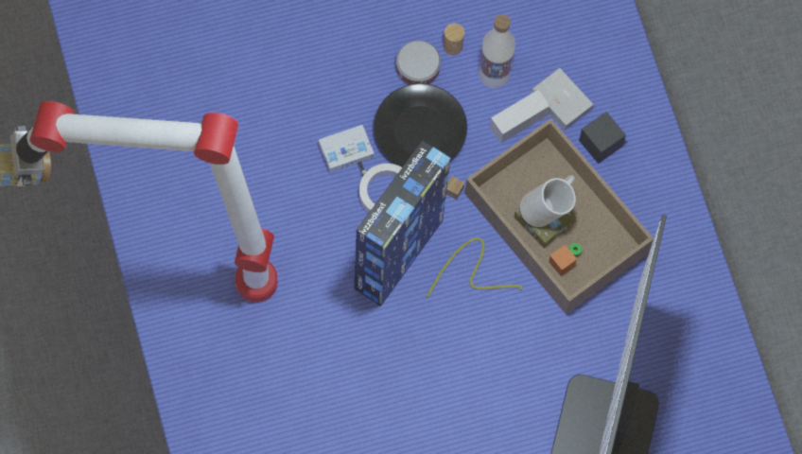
range to the cube near x=454, y=187: 4.87m
distance from camera to the plate near x=420, y=121: 4.94m
range to the spot at x=585, y=162: 4.84m
the mug near x=549, y=201 observed depth: 4.85m
lens-to-spot at x=618, y=222 distance: 4.88m
the spot at x=670, y=264 distance from lens: 4.86m
the spot at x=364, y=169 camera range: 4.90m
measured depth of the spot at x=366, y=264: 4.66m
